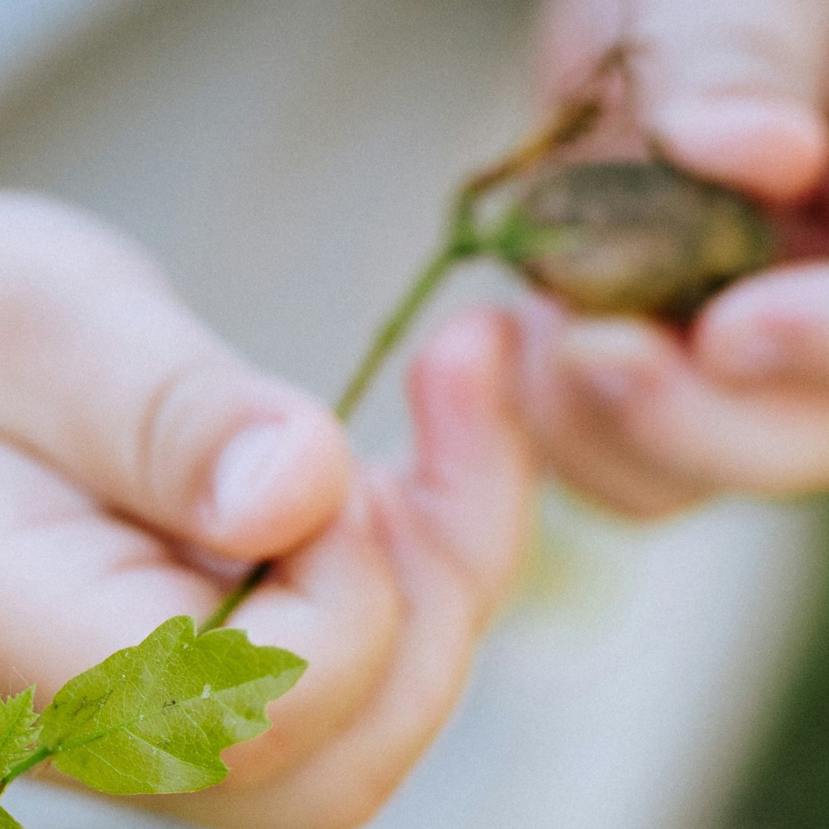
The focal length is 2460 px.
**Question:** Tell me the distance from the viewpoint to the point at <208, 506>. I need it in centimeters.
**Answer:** 20.3 cm.

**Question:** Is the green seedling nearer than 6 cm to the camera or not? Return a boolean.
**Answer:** False

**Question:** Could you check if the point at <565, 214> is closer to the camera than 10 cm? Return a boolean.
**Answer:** False

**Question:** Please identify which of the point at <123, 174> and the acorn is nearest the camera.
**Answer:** The acorn.

